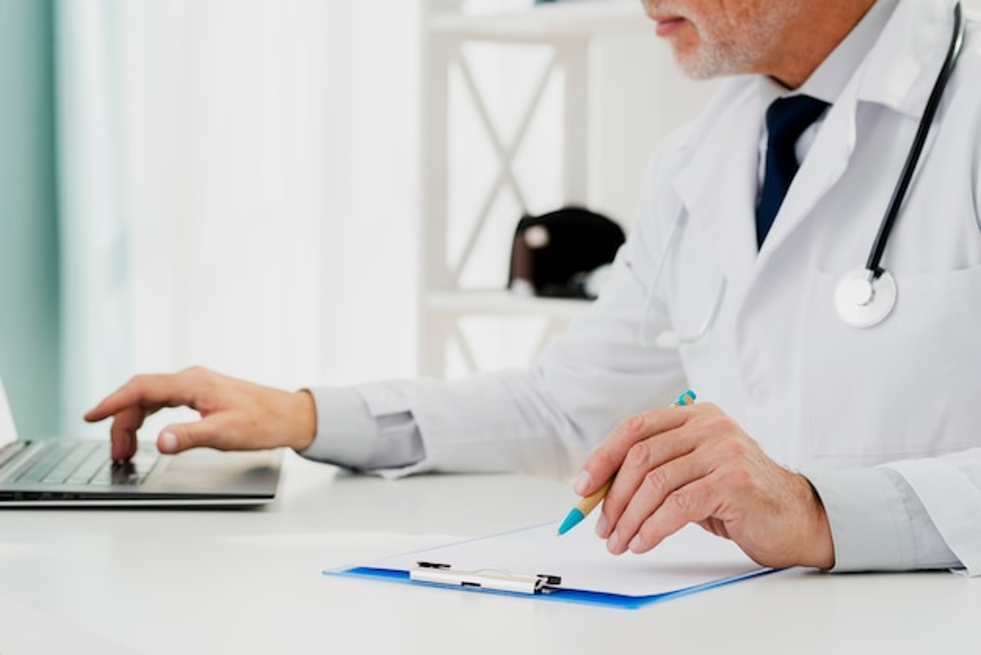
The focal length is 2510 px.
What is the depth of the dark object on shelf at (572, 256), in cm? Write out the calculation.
Endpoints: (512, 242), (624, 241)
True size ≈ 11.8 cm
Size in the image = √((624 - 512)² + (242 - 241)²) = 112 px
Depth = focal length × true size / size in the image = 2510 × 11.8 / 112 = 264.4 cm
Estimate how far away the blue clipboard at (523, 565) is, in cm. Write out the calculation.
Endpoints: (327, 573), (775, 570)
True size ≈ 25.0 cm
Size in the image = √((775 - 327)² + (573 - 570)²) = 448 px
Depth = focal length × true size / size in the image = 2510 × 25.0 / 448 = 140.1 cm
